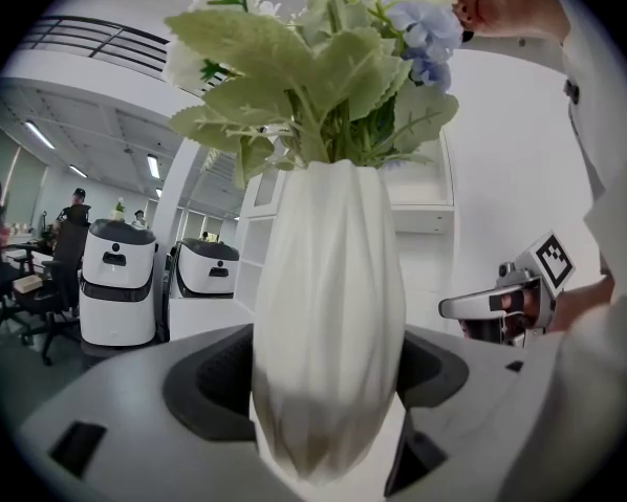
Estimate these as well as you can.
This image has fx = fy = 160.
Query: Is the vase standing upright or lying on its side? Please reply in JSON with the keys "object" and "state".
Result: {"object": "vase", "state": "upright"}
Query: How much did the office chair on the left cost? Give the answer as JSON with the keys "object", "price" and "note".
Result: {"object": "office chair", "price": null, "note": "The photo can't show what the chair cost, so I can't tell."}
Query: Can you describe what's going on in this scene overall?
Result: A fisheye view shows a pale, ribbed vase holding green leaves and blue and white blooms, close to the camera between dark gripper parts. On the right, a person's arm is near a handheld device with a black-and-white square marker on it, in front of white walls and shelving. On the left, the room opens into an office-like area with white and black machines, a dark office chair and people in the background.
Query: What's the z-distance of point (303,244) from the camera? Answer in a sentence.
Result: The camera is 7.1 centimeters from point (303,244).
